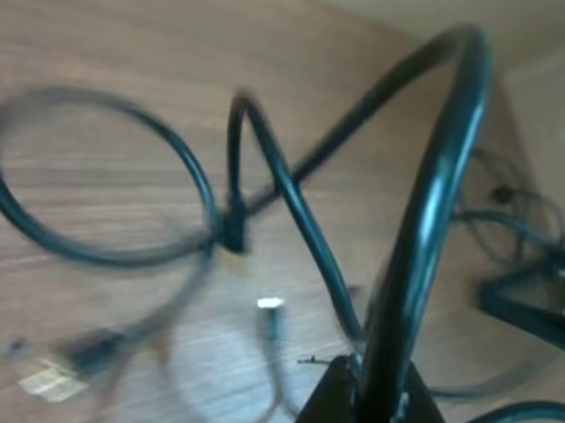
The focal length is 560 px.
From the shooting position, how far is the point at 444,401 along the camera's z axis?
0.570m

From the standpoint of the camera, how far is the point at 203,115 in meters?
0.469

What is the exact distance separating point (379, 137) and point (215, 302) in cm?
30.6

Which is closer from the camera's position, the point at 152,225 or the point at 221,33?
the point at 152,225

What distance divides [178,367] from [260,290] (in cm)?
9.2

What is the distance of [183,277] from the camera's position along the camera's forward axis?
1.357ft

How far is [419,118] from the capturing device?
2.332 feet

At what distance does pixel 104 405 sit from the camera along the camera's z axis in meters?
0.353

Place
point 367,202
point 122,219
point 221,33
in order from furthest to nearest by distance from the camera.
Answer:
point 367,202 > point 221,33 > point 122,219

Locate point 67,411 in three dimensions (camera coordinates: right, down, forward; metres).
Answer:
(-0.119, 0.113, 0.340)

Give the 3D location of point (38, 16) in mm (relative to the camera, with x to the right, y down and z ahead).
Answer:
(-162, -133, 399)

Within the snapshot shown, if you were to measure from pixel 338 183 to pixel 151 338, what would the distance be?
0.251 metres

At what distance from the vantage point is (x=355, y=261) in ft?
1.778

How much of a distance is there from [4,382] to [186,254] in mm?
137

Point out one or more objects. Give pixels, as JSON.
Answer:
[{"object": "cord", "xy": [425, 186]}]

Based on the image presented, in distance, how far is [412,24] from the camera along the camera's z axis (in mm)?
734

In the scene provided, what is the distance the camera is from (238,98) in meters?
0.500

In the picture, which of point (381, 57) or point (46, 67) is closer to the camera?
point (46, 67)
